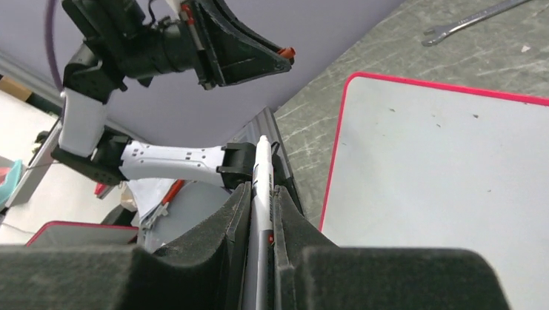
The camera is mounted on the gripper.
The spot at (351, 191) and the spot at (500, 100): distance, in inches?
8.4 inches
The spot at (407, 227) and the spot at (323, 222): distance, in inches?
6.3 inches
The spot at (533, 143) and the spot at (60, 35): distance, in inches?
31.9 inches
